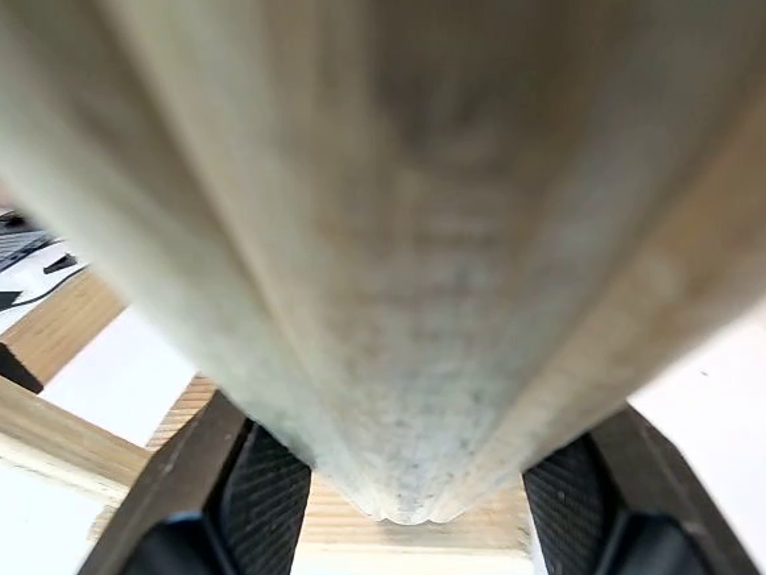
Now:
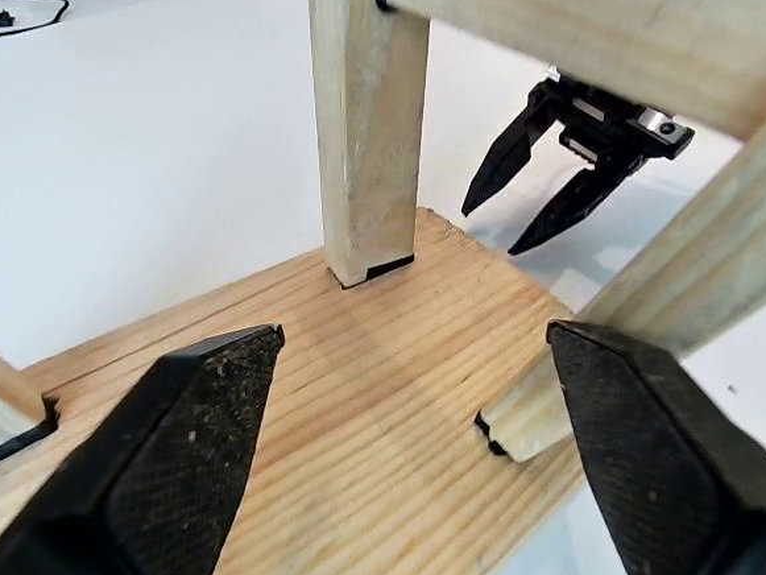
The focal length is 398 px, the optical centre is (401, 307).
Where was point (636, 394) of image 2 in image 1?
on the gripper
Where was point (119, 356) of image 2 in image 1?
hidden
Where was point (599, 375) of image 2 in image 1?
on the gripper
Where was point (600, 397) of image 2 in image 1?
on the gripper
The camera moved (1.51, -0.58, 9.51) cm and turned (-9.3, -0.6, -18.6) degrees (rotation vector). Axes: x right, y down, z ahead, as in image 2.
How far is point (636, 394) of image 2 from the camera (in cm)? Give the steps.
In image 1: it moves with the camera, so can't triangulate
Depth by eye ≈ 6.4 cm
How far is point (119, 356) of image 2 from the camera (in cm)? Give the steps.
In image 1: hidden, so can't triangulate
Depth by eye ≈ 15.2 cm
